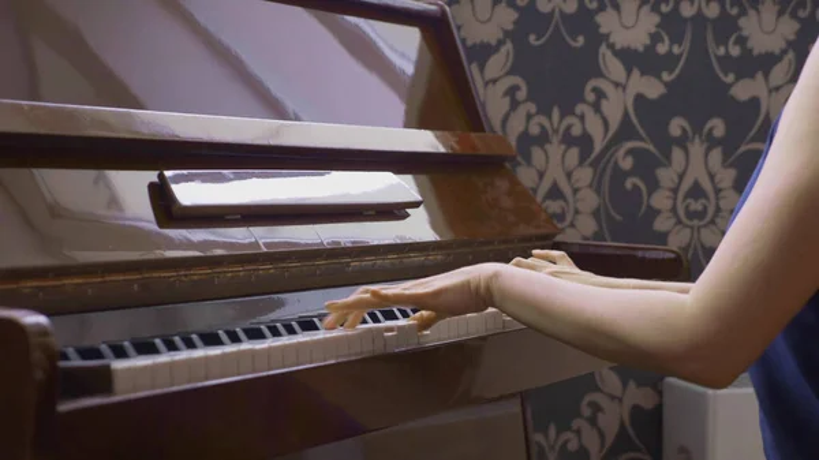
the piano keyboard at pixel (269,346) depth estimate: 150 centimetres
